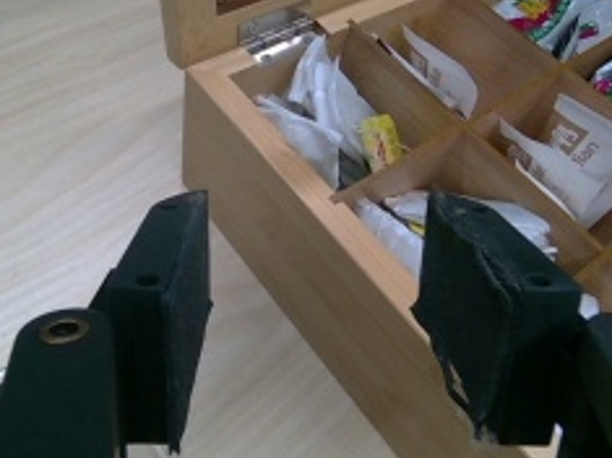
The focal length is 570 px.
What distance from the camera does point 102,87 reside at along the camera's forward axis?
0.302 metres

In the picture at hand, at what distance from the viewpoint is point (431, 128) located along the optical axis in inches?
9.39

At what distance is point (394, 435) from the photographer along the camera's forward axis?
0.220m

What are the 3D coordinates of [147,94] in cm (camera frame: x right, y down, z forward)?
(-8.8, -7.4, 30.5)

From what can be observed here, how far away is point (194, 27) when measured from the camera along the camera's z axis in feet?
0.701

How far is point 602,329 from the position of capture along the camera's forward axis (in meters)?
0.072

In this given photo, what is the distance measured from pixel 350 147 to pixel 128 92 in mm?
148

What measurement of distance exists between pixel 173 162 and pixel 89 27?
0.115 metres

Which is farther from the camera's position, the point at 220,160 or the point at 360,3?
the point at 360,3

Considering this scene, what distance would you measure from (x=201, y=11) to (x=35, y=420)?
7.38 inches

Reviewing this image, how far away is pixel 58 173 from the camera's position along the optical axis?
0.267 metres

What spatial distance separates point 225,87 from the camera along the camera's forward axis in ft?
0.704

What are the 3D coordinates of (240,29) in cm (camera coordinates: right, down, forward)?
(-2.7, -8.1, 22.7)

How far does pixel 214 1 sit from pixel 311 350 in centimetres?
14.7

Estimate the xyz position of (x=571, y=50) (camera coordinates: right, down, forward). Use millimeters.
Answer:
(126, -85, 274)

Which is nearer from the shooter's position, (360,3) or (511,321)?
(511,321)

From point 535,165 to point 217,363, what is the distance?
0.158 meters

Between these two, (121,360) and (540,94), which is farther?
(540,94)

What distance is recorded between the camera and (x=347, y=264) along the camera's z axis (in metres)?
0.189

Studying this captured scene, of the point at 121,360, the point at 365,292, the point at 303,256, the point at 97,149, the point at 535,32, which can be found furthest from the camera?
the point at 535,32

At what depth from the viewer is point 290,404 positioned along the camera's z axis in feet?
0.754

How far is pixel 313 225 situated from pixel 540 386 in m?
0.121

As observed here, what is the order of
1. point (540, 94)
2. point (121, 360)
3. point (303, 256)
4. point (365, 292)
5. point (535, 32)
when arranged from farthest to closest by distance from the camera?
point (535, 32), point (540, 94), point (303, 256), point (365, 292), point (121, 360)
